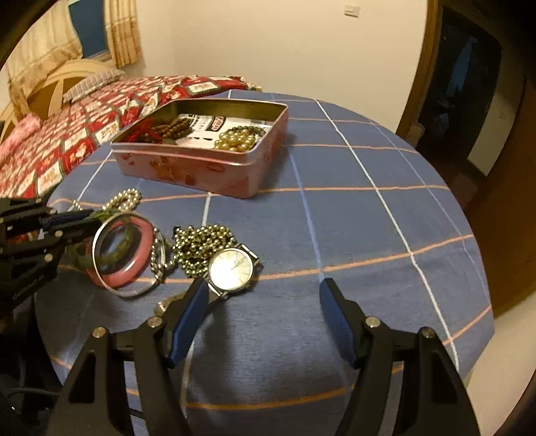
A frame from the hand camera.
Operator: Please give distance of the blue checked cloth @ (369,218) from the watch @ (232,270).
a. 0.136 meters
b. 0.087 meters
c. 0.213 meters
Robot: a
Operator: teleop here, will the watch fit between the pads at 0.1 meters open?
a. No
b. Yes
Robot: b
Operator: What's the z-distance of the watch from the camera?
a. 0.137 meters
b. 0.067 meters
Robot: a
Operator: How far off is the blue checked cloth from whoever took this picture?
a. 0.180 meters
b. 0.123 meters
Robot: a
